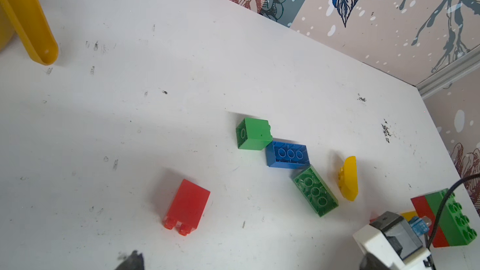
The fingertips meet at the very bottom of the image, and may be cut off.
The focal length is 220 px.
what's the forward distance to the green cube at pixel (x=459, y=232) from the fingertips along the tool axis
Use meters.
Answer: Approx. 0.137 m
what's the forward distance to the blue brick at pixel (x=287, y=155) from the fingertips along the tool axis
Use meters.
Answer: Approx. 0.218 m
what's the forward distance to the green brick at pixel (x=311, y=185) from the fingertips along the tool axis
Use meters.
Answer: Approx. 0.198 m
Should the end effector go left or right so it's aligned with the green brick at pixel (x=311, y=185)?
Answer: Right
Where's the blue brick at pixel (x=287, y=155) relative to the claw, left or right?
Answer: Right
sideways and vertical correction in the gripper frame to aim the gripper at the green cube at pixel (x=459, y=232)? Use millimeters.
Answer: 264 mm to the right, 138 mm down
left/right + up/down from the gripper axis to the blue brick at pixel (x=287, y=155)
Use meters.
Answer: 0.056 m to the right, 0.081 m down
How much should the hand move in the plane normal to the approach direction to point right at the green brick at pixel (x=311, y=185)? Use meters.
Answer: 0.091 m to the right, 0.117 m down
